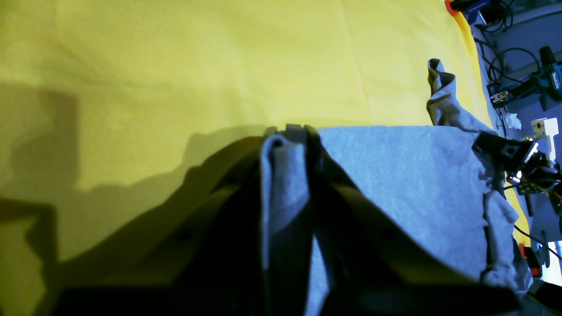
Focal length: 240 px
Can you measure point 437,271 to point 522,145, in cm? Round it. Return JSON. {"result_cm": 49}
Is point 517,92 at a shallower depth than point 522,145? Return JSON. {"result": false}
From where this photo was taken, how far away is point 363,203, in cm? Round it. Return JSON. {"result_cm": 8}
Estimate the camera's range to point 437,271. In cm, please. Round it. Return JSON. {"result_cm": 5}
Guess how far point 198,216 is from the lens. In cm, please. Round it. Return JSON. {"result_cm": 7}
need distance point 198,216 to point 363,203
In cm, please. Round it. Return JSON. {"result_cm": 5}
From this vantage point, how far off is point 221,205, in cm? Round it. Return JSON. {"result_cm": 7}
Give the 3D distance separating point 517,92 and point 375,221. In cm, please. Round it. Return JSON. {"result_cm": 103}
